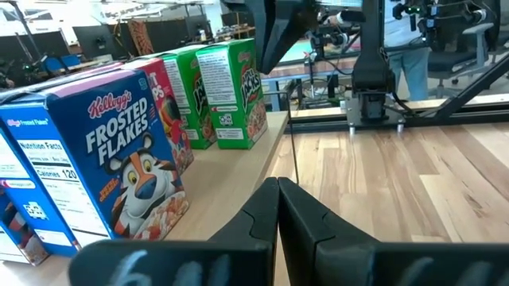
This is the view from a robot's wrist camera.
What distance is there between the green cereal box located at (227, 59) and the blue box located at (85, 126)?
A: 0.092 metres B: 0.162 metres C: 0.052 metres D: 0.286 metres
B
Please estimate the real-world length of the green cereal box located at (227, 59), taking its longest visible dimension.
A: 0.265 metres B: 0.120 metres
B
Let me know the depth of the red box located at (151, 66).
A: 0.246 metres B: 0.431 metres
A
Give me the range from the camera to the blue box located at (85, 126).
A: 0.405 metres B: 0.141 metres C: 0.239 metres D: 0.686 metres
B
